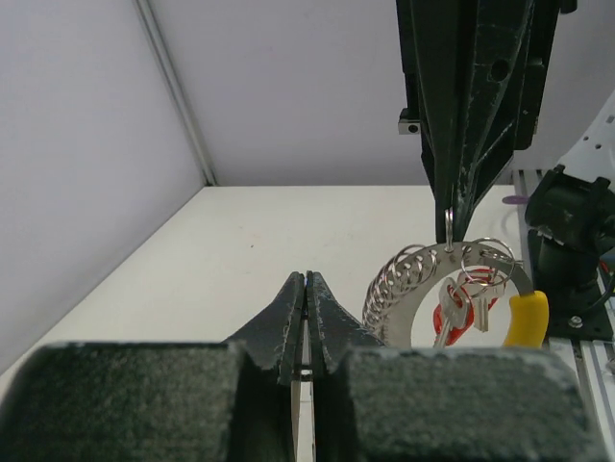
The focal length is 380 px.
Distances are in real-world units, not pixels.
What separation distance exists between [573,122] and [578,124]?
10 millimetres

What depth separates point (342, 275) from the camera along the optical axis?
22.95 inches

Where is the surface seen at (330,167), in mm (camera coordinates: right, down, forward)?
(51, -154, 872)

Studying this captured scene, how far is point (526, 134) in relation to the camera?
8.30 inches

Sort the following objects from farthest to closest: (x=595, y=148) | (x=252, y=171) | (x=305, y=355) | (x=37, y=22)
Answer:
1. (x=252, y=171)
2. (x=37, y=22)
3. (x=595, y=148)
4. (x=305, y=355)

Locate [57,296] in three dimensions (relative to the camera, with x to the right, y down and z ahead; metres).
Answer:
(-0.439, 0.109, 0.653)

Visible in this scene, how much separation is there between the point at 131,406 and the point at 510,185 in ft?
2.54

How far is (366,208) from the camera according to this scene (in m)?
0.72

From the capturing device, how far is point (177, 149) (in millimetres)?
911

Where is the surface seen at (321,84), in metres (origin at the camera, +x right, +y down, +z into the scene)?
(0.027, -0.304, 0.760)

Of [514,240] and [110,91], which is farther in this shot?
[110,91]

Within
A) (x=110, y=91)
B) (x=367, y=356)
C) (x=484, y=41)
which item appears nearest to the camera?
(x=367, y=356)

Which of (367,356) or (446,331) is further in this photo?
(446,331)

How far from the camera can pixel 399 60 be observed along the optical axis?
2.236 feet

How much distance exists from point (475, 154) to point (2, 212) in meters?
0.68

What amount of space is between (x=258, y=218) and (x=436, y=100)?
62.0 cm

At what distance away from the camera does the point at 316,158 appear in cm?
86.9

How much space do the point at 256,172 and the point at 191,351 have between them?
94.7cm

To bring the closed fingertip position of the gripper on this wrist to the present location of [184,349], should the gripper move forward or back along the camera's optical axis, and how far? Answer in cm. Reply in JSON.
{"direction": "back", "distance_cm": 11.5}

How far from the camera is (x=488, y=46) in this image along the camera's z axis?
0.542ft

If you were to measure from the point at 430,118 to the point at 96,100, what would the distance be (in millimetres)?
726

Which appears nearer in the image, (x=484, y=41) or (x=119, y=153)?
(x=484, y=41)

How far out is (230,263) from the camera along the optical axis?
2.198ft

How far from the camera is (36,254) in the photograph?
621 millimetres

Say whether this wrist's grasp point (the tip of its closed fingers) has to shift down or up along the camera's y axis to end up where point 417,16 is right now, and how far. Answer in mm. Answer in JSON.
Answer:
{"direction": "up", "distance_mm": 119}

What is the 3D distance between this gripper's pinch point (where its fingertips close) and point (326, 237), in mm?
526

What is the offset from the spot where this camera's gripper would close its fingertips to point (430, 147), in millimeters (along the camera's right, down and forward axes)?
(67, -65, 54)
